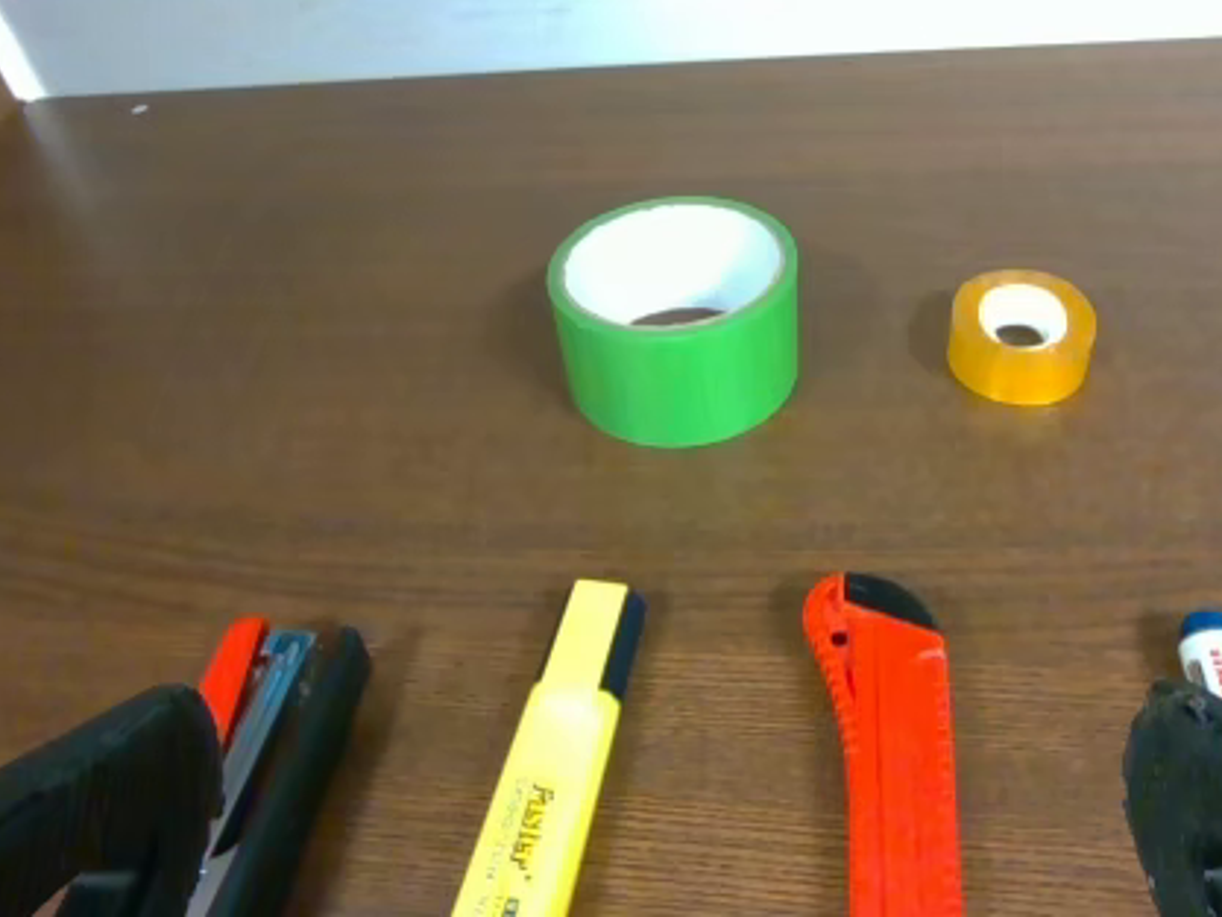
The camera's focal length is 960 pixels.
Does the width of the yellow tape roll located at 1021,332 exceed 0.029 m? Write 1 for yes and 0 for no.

1

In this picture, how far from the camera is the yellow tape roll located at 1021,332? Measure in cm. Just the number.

35.7

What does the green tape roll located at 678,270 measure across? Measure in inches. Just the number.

3.2

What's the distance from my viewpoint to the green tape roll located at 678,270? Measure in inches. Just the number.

15.2

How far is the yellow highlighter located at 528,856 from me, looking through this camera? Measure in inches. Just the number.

8.7

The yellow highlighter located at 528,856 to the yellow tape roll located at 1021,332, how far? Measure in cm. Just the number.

25.0

